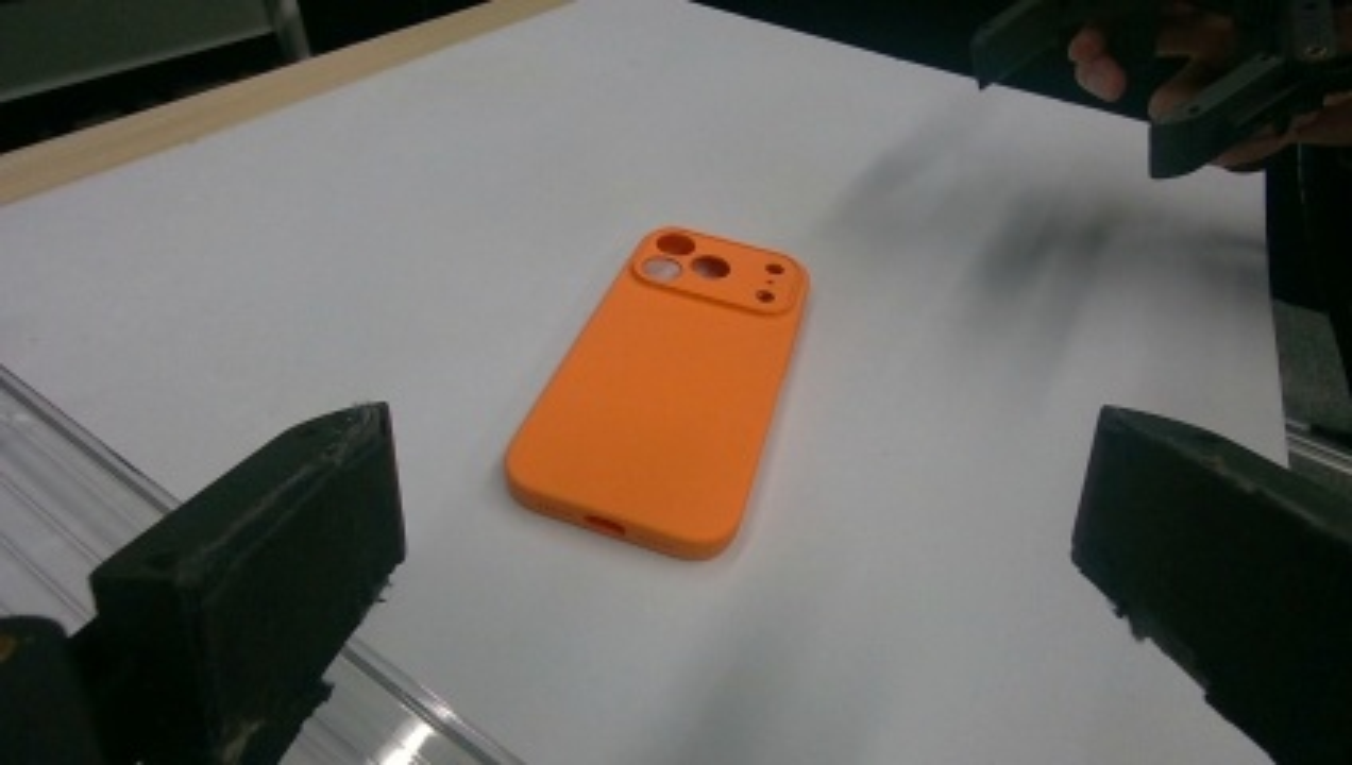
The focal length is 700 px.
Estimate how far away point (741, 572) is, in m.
0.203
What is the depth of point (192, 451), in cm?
21.3
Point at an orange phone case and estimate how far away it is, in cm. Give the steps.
Pixel: (661, 390)
Edges: (564, 357), (769, 417)
Apparent span = √((769 - 564)² + (417 - 357)²) = 214 px
Physical span ≈ 7.4 cm
Distance from the camera = focal length · physical span / apparent span = 700 · 7.4 / 214 = 24.2 cm
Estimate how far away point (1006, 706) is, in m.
0.183
